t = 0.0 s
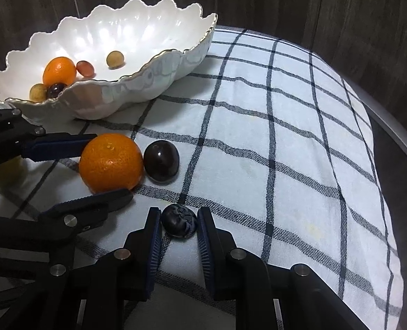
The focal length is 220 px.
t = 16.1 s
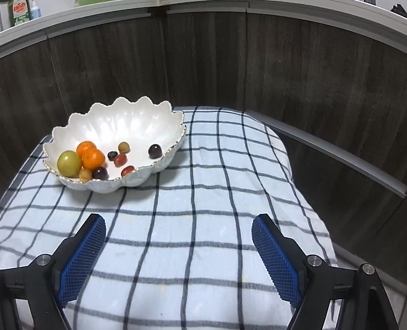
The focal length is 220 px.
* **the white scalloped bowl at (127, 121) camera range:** 0.47 m
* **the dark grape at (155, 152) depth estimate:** 0.39 m
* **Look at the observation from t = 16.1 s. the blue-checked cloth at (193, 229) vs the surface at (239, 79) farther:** the surface at (239, 79)
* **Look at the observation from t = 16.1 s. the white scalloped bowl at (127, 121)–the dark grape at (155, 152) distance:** 0.14 m
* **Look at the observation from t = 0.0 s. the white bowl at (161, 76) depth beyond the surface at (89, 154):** 0.03 m
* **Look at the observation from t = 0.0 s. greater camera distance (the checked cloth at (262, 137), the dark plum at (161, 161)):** the checked cloth
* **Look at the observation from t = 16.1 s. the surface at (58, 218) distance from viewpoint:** 0.28 m
